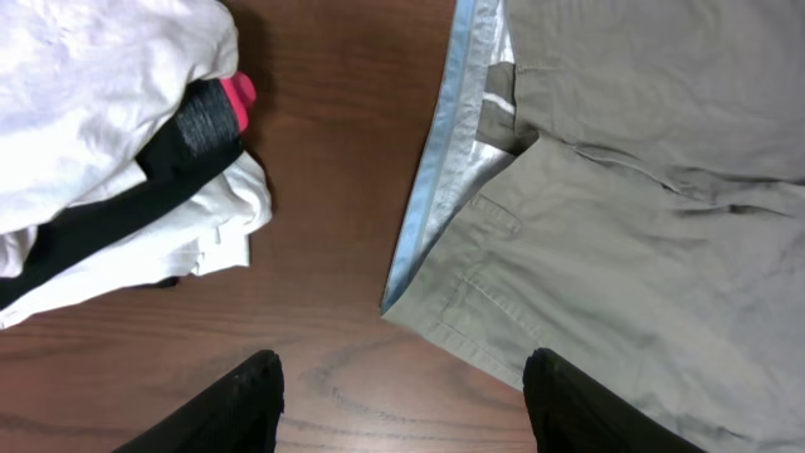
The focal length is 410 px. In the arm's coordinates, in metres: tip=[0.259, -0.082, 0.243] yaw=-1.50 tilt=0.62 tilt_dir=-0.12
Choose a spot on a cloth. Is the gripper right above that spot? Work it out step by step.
Cloth: pixel (105, 57)
Going straight down, the gripper lands at: (361, 311)
Offset right in the image ≈ -0.153 m
Offset up in the image ≈ 0.146 m
Image right, in the arm's axes = (cos(yaw), sin(yaw)) = (cos(-1.50), sin(-1.50)) = (0.071, -0.997)
Image up, in the arm's axes = (-sin(yaw), cos(yaw)) = (0.997, 0.071)
Move = offset right × image right + offset up × image up = -0.153 × (0.071, -0.997) + 0.146 × (0.997, 0.071) = (0.135, 0.163) m
Goal = tip + move = (0.259, -0.082) + (0.135, 0.163) = (0.394, 0.081) m
Length of the move = √(0.135² + 0.163²) = 0.212 m
Lined up (within 0.02 m)? 0.212 ≥ 0.02, so no
